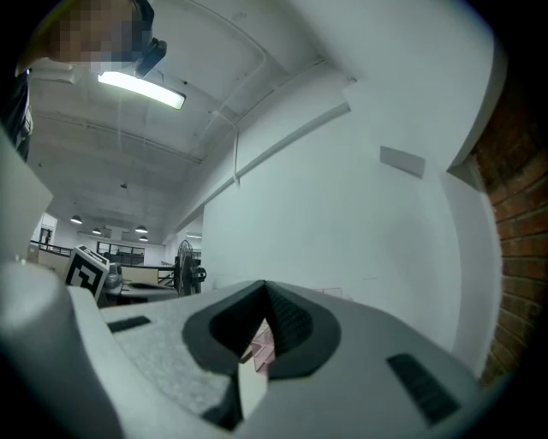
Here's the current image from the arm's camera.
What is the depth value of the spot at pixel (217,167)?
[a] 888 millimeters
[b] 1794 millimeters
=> b
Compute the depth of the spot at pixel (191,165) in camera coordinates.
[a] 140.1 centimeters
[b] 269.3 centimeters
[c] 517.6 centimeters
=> b
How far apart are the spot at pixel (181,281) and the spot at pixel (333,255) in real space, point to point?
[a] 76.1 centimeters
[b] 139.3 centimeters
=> b
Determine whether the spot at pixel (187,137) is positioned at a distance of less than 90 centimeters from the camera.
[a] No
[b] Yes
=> a
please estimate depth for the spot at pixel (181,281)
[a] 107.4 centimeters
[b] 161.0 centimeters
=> a
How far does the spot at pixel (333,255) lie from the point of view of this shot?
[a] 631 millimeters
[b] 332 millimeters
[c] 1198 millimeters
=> a
